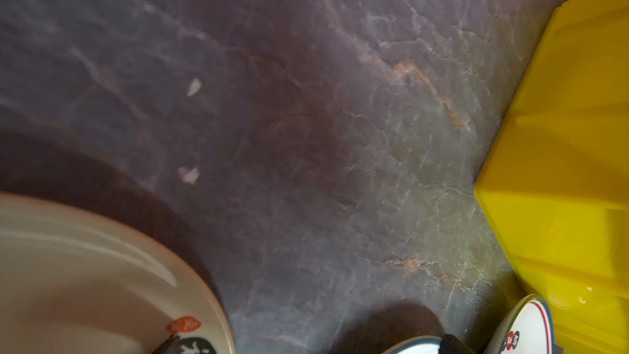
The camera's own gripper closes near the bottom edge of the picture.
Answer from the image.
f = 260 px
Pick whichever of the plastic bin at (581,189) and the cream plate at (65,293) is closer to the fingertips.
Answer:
cream plate
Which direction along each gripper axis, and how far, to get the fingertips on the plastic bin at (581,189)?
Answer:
6.2 inches right, 1.0 inches up, 2.9 inches forward
